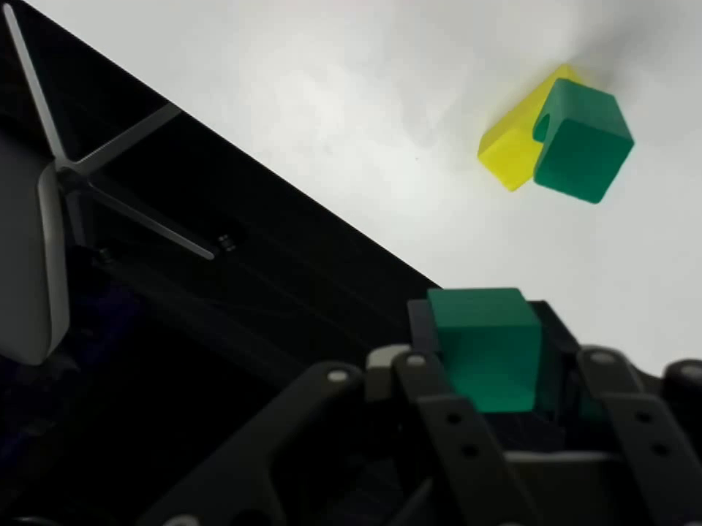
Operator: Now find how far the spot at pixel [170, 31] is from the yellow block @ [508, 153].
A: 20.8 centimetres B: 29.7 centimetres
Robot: A
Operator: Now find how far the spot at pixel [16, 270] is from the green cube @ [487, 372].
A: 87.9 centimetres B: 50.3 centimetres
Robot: A
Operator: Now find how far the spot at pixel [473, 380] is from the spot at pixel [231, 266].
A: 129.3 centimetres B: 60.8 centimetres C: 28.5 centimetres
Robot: A
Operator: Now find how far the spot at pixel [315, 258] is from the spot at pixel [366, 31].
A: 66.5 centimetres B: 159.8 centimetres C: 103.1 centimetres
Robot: C
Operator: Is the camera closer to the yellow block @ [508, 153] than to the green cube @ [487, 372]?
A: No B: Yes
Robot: A
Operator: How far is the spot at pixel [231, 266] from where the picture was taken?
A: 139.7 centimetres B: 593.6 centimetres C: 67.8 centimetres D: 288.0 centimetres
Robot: A
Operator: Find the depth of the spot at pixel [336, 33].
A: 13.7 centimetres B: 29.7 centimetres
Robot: B
